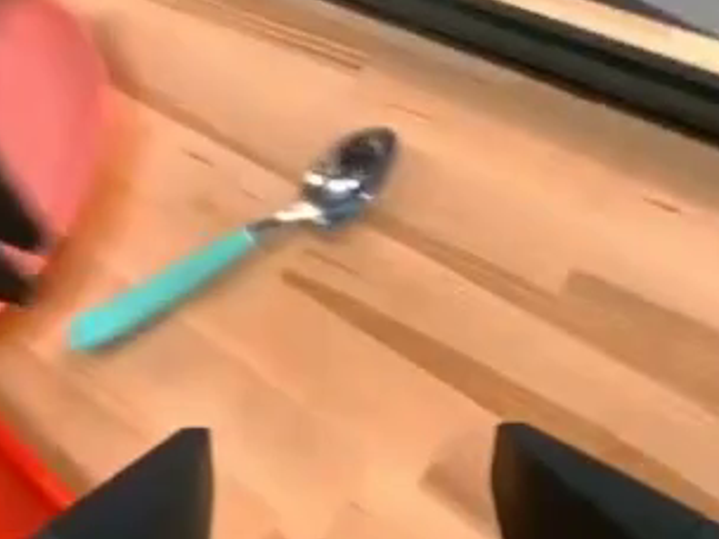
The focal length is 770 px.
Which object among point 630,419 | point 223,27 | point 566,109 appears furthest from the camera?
point 223,27

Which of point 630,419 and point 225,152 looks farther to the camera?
point 225,152

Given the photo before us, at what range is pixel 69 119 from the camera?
0.460m

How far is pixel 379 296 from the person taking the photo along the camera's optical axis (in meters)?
0.359

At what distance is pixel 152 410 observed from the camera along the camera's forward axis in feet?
1.236

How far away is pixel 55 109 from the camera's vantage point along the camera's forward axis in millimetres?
467

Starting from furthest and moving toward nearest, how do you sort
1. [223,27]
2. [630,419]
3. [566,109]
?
[223,27] > [566,109] > [630,419]

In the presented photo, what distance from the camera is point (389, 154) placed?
0.373 metres

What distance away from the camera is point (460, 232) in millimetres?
358

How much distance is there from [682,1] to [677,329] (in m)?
1.187

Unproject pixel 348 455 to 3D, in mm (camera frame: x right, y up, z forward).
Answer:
(-5, -83, 339)

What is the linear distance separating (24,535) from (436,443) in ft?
0.719

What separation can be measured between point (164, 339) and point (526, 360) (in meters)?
0.180

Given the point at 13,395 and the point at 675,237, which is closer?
the point at 675,237

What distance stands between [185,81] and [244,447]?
0.703ft

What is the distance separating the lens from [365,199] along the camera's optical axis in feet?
1.224

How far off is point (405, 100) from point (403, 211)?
0.194 feet

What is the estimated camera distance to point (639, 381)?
12.36 inches

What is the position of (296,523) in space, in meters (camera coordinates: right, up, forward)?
(-0.028, -0.114, 0.336)

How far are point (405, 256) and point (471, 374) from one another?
0.064m

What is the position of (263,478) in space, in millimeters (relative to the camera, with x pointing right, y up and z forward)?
(-45, -97, 347)

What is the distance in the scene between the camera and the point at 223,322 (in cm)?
38.1

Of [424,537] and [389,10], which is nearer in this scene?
[424,537]
